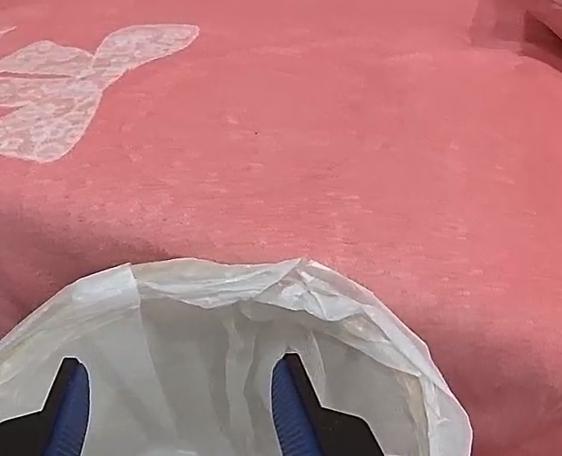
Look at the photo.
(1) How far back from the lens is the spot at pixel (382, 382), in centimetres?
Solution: About 29 centimetres
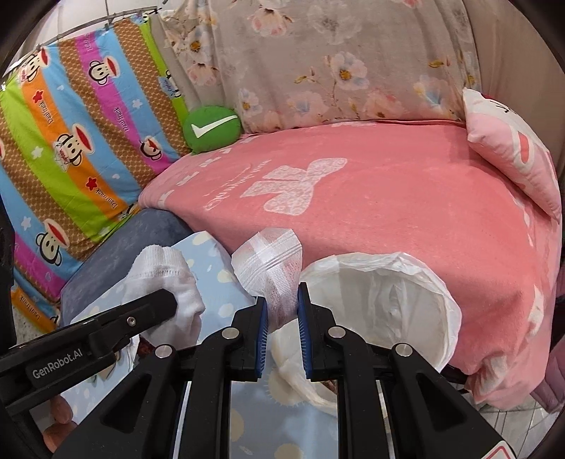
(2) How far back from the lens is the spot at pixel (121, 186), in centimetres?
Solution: About 88 centimetres
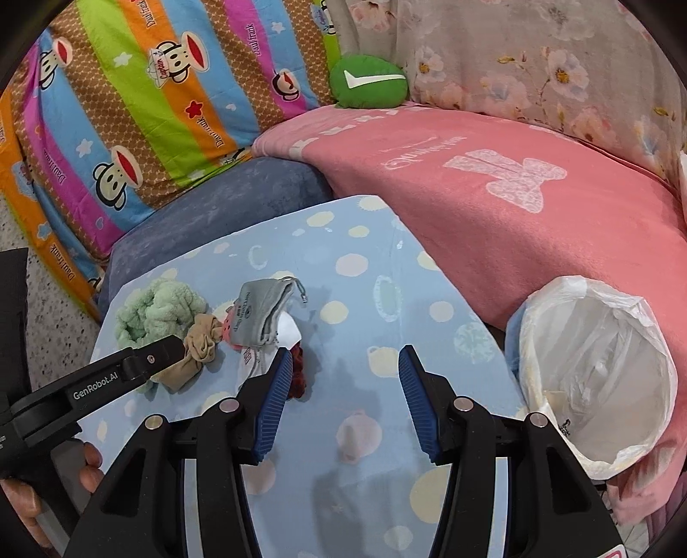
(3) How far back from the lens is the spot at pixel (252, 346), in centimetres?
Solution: About 24 centimetres
